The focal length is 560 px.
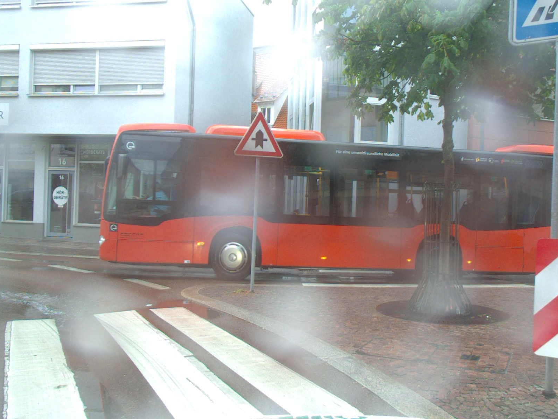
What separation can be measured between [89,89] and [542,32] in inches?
636

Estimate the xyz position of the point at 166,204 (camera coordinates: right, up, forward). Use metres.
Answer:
(-2.27, 0.09, 11.41)

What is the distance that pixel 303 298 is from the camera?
9.24 m

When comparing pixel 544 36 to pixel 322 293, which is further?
pixel 322 293

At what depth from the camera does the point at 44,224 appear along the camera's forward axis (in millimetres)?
19277

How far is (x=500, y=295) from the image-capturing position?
374cm

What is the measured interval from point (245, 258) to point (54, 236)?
10362 mm

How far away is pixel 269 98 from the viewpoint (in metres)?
31.8

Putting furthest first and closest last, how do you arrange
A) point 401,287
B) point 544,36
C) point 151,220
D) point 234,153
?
point 151,220 → point 401,287 → point 234,153 → point 544,36

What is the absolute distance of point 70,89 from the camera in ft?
59.2

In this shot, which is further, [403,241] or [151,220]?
[403,241]

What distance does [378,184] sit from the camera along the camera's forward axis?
14.4 metres

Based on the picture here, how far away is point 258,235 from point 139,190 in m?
3.27

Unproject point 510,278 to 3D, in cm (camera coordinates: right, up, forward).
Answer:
(156, -44, 375)

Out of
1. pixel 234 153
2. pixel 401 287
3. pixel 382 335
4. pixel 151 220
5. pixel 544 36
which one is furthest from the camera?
pixel 151 220

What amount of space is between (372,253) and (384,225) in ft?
1.99

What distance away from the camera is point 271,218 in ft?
38.0

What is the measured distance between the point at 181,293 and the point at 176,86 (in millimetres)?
9174

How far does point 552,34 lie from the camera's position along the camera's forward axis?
446cm

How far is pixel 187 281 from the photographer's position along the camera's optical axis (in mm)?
11156

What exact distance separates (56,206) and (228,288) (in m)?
12.0

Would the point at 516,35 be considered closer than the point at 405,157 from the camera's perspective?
Yes

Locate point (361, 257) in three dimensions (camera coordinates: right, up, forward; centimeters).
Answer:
(175, -95, 1182)
